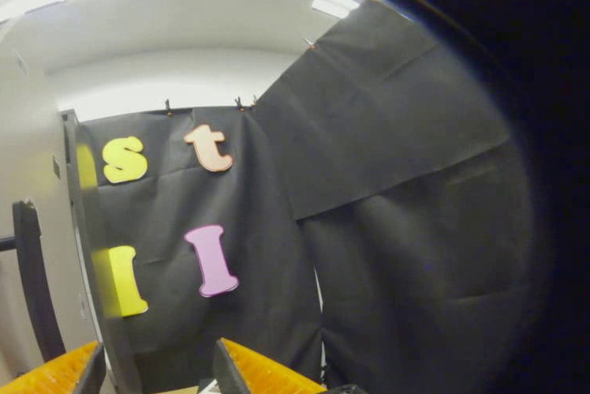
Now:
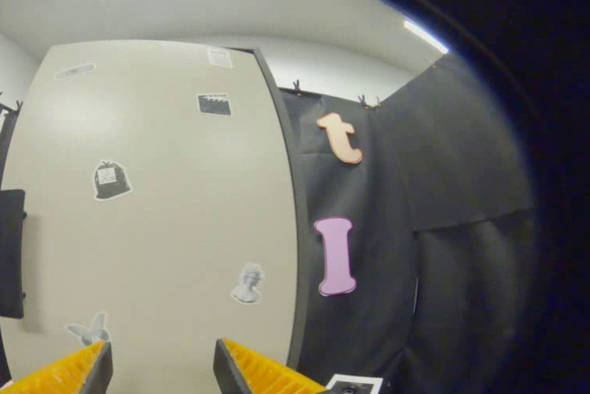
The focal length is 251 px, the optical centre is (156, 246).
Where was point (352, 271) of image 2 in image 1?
[231, 270]
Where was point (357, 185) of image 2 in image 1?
[229, 190]
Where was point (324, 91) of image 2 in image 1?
[196, 103]
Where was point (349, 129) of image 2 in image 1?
[219, 138]
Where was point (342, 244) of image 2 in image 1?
[216, 248]
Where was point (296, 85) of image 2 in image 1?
[166, 104]
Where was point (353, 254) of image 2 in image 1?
[230, 255]
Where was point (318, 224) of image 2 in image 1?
[188, 235]
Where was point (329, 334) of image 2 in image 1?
[226, 328]
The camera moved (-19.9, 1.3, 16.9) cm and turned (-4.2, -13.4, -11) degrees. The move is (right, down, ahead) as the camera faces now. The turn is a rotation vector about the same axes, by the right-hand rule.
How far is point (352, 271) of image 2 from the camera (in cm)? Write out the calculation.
In image 1: (231, 270)
Lens distortion: too large to triangulate
Estimated depth ~ 68.3 cm
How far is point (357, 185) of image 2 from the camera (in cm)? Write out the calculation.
In image 1: (229, 190)
Lens distortion: too large to triangulate
Estimated depth ~ 71.5 cm
